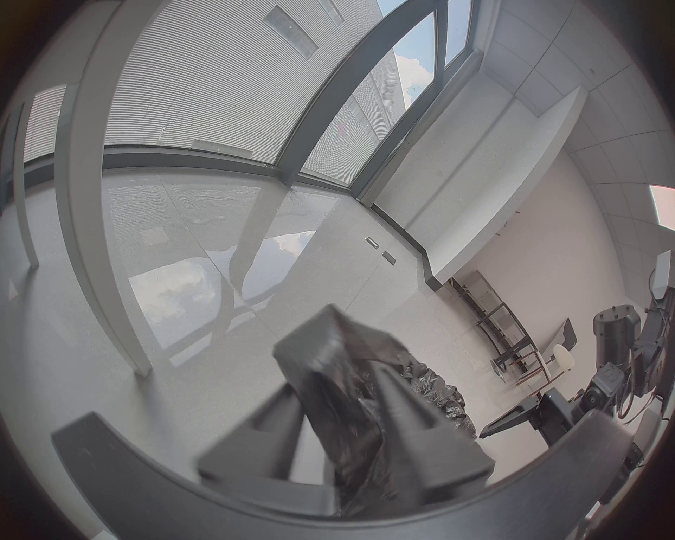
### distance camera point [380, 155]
2.11 meters

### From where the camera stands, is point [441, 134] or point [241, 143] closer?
point [241, 143]

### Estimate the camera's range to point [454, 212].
2.23 meters

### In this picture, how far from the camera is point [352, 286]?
0.74 meters

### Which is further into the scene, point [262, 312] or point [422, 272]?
point [422, 272]

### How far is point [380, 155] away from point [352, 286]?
2.15 meters

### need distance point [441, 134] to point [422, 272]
2.02 meters

